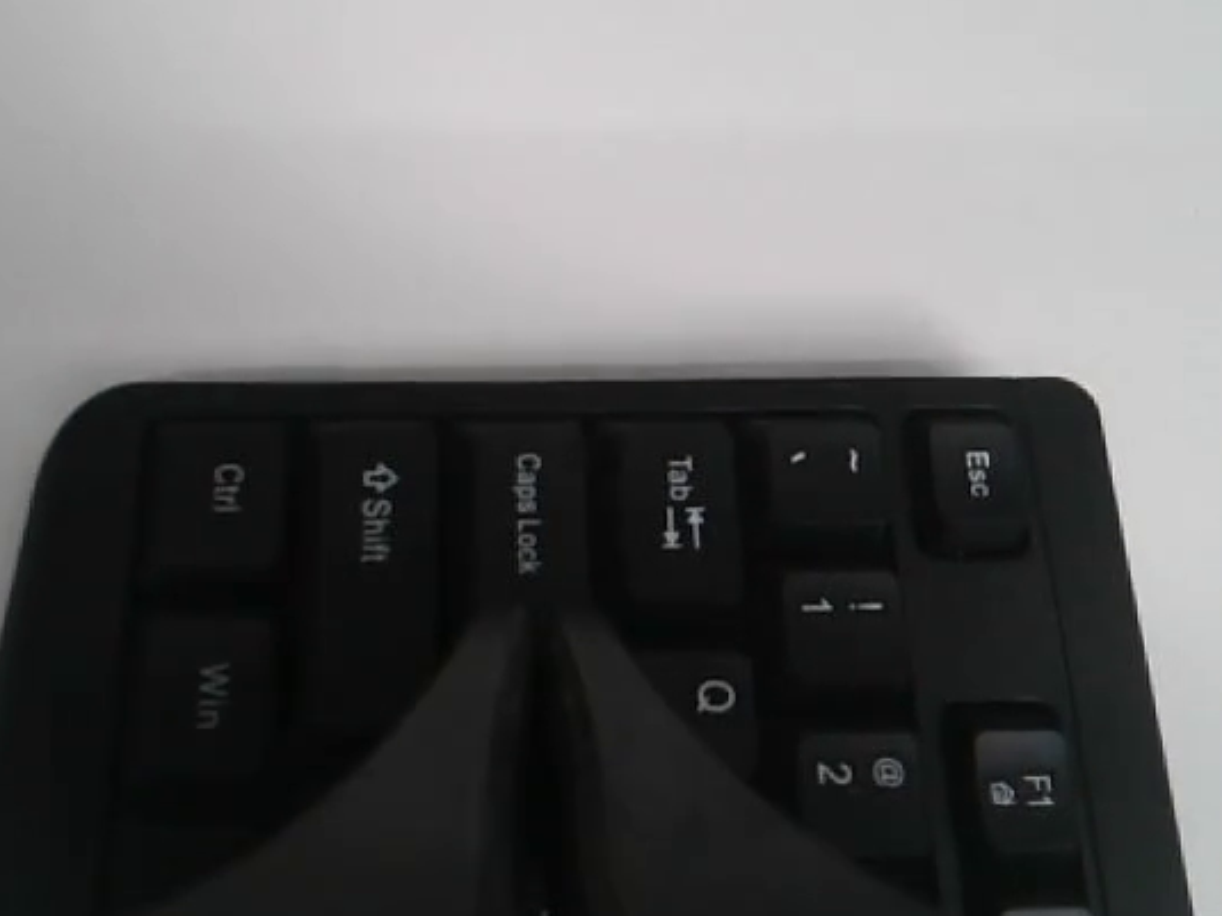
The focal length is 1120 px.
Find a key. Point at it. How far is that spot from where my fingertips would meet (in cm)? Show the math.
Where the fingertips would meet: pixel (539, 742), depth ≈ 12.0 cm
Key: pixel (674, 494), depth ≈ 14.1 cm
Ahead = object depth − fingertip depth = 14.1 − 12.0 = 2.1 cm
Right of the fingertips ≈ 1.7 cm
Down from the fingertips ≈ -2.5 cm
Distance = √(ahead² + right² + down²) = √(2.1² + 1.7² + (-2.5)²) = 3.7 cm
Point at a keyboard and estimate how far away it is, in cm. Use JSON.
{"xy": [862, 576], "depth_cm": 13.8}
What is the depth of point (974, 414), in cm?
14.9
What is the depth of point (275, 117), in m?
0.18
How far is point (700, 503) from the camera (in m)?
0.14
